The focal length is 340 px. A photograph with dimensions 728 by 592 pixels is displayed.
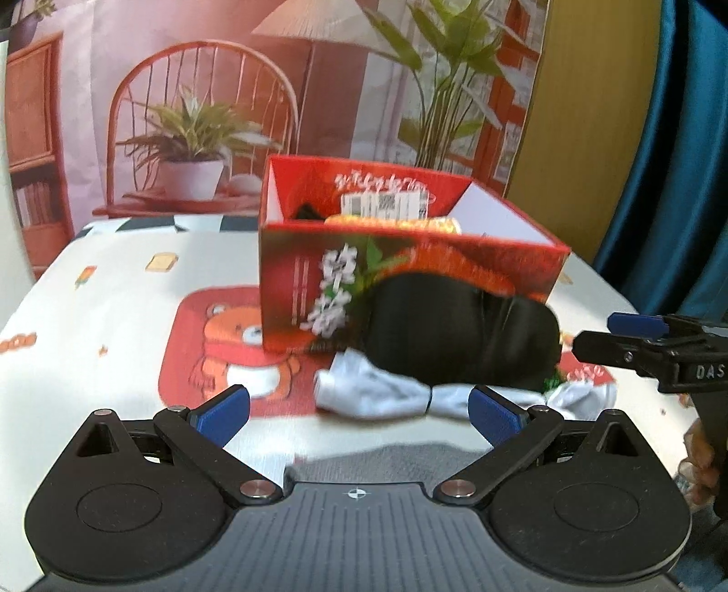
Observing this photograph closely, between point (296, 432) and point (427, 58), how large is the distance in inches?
27.54

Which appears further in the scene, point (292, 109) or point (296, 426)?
point (292, 109)

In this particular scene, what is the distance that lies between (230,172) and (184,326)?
0.442m

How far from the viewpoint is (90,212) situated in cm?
59.0

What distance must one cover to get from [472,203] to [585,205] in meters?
0.461

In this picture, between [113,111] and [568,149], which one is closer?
[113,111]

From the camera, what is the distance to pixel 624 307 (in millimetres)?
507

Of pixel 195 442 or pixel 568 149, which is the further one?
pixel 568 149

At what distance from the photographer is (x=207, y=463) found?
0.215 ft

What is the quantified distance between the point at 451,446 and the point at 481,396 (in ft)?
0.401

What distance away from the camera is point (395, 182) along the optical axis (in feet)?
1.527

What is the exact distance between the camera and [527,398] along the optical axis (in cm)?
28.1

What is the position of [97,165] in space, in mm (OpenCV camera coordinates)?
(-569, -305, 536)

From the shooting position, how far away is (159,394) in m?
0.249

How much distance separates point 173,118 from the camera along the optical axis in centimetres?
53.2

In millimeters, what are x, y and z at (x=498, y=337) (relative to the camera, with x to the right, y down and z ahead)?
(127, 28, 288)

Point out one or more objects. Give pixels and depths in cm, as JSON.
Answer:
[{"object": "red box", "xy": [309, 282], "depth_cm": 27.1}, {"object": "white sock", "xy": [373, 392], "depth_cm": 26.5}, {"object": "table", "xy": [114, 327], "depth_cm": 29.6}]

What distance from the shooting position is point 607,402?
10.06 inches
